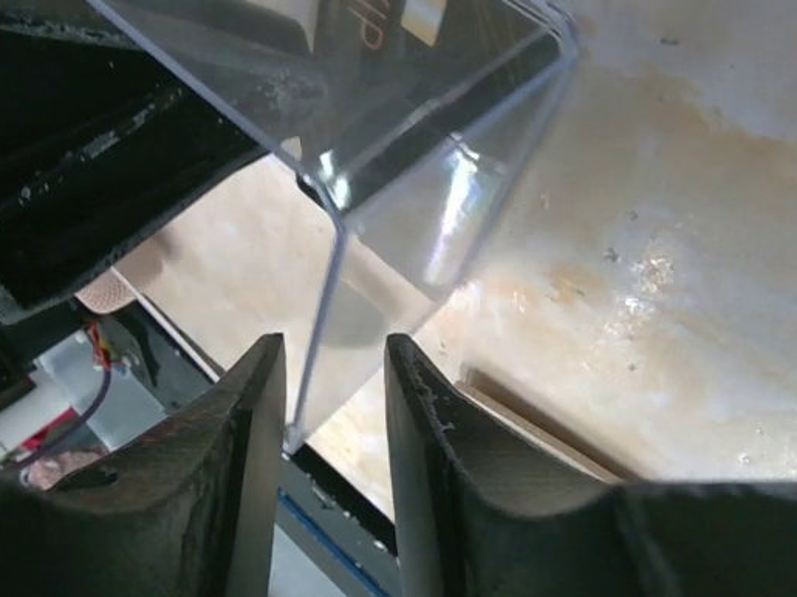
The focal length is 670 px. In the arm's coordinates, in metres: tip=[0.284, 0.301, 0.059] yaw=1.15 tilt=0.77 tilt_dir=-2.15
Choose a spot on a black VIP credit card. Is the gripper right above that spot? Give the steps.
Black VIP credit card: pixel (427, 50)
Going straight down, the gripper lands at: (440, 259)
Gap right in the picture ~ -0.012 m
Gap up in the picture ~ 0.053 m
Picture right, in the arm's axes = (cos(yaw), sin(yaw)) = (cos(1.15), sin(1.15)) = (0.408, 0.913)
Picture up, in the arm's axes = (-sin(yaw), cos(yaw)) = (-0.913, 0.408)
Move = gap right * picture right + gap up * picture up = -0.012 * (0.408, 0.913) + 0.053 * (-0.913, 0.408) = (-0.053, 0.011) m
New position = tip + move = (0.284, 0.301) + (-0.053, 0.011) = (0.231, 0.312) m
Length of the move = sqrt((-0.053)**2 + 0.011**2) = 0.054 m
Lined up (within 0.02 m)? 0.054 >= 0.02, so no
